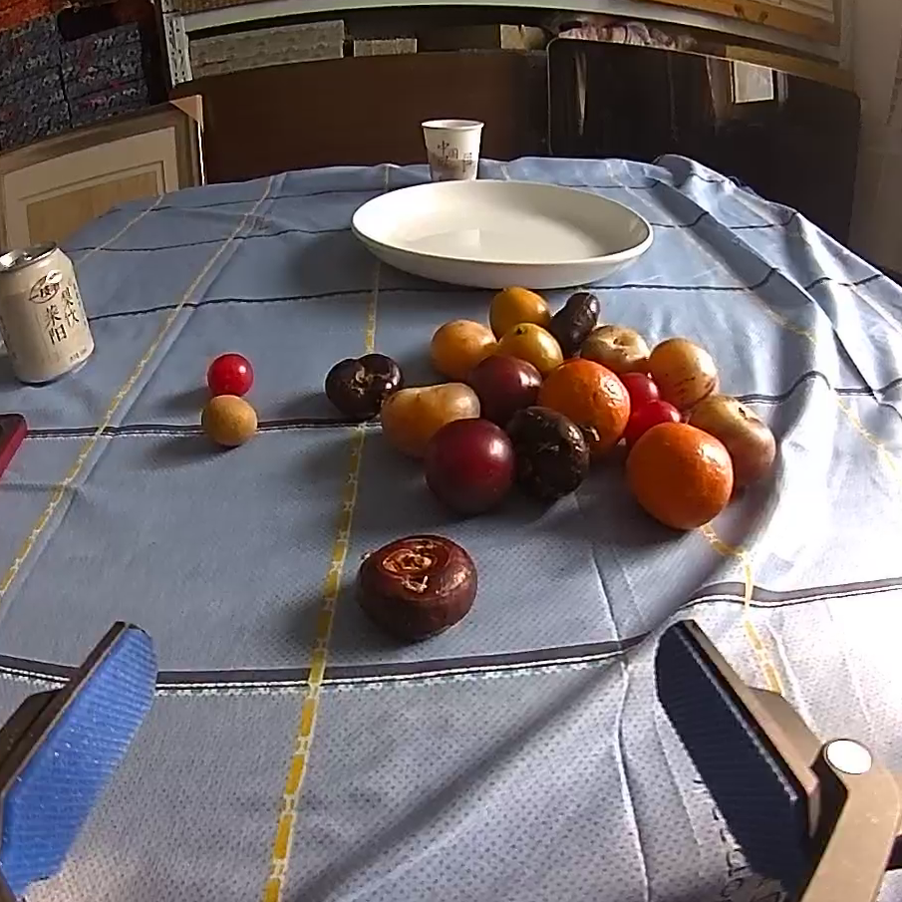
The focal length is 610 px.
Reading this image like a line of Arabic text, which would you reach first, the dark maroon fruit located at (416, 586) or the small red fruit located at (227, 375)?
the dark maroon fruit

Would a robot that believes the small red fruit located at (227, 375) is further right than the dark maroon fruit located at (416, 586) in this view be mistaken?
yes

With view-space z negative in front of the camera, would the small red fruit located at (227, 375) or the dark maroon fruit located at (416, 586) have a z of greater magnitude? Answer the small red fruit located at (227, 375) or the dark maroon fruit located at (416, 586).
the small red fruit

